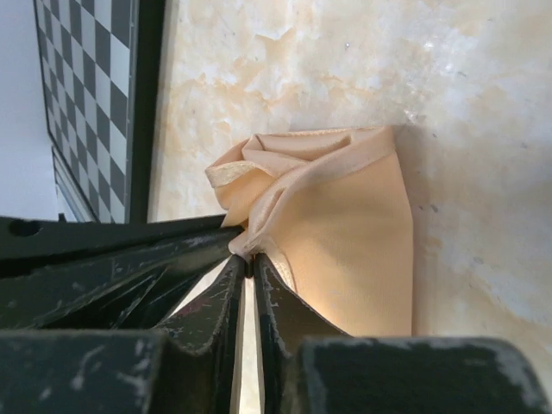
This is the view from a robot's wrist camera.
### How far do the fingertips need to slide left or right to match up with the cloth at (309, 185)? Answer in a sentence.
Measured sideways from the fingers, the position of the cloth at (309, 185) is 0.8 inches right.

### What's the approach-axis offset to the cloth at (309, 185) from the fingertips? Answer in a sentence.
For the fingertips to be even with the cloth at (309, 185), the arm must advance 0.4 inches.

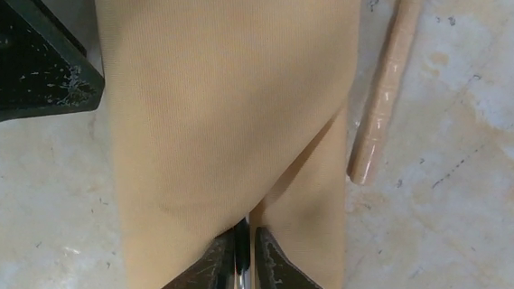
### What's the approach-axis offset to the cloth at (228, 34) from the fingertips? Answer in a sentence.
For the fingertips to be even with the cloth at (228, 34), the arm must advance 0.9 inches.

